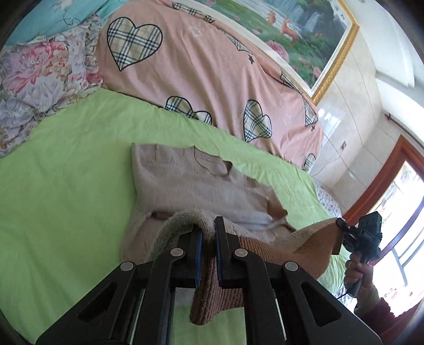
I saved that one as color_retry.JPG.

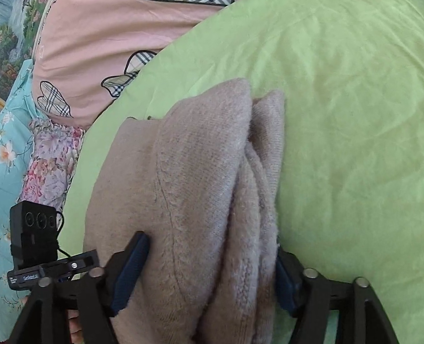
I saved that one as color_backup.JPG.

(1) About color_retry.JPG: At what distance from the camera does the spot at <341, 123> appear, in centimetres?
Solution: Maybe 114.2 cm.
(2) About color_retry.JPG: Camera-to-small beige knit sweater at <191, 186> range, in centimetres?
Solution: It's 36.7 cm away.
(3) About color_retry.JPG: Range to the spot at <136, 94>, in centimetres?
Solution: I'd estimate 47.9 cm.
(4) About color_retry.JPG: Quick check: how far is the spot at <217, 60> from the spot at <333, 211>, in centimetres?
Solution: Straight line: 195.2 cm.
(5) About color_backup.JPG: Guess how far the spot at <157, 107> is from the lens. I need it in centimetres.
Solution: About 29.0 cm.
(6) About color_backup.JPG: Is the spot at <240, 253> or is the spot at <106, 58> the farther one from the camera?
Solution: That's the spot at <106, 58>.
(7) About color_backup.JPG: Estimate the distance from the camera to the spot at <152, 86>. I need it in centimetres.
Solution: Around 33.1 cm.
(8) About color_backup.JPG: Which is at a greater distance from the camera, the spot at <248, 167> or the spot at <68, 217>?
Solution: It would be the spot at <68, 217>.
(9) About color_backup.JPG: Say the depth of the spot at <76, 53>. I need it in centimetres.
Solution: Estimated at 32.0 cm.
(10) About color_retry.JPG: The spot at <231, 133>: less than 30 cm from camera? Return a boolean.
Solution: false
